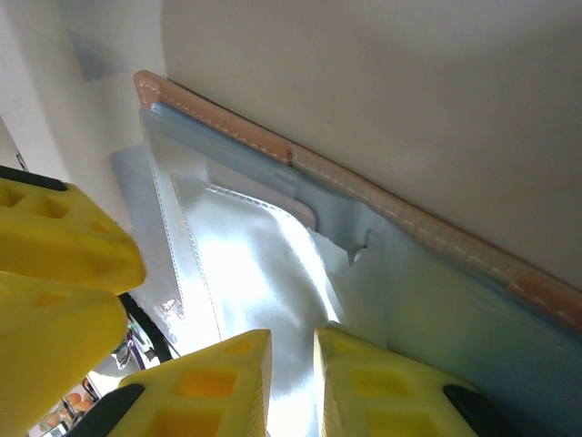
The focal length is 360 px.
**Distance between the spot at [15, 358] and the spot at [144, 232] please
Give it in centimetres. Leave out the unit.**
12.7

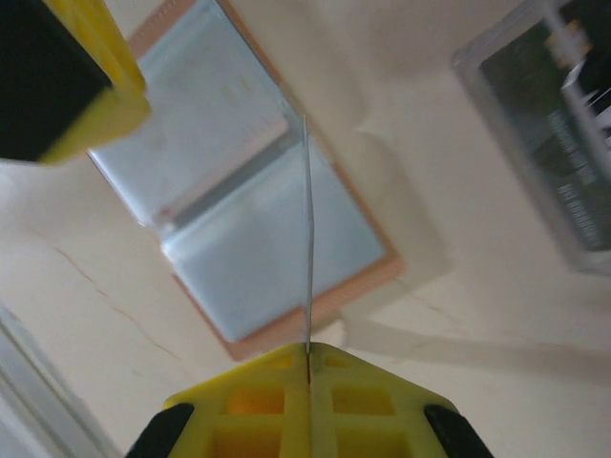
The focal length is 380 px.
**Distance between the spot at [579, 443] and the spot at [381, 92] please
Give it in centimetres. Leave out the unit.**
18.6

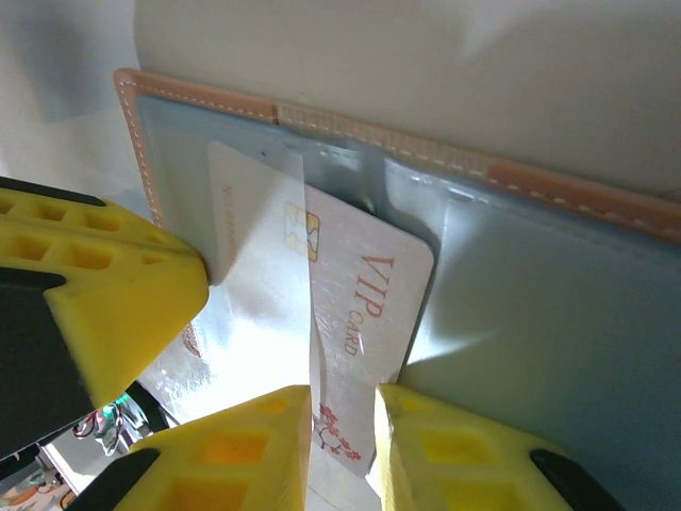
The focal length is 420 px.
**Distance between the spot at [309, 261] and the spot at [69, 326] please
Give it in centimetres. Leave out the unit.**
5.3

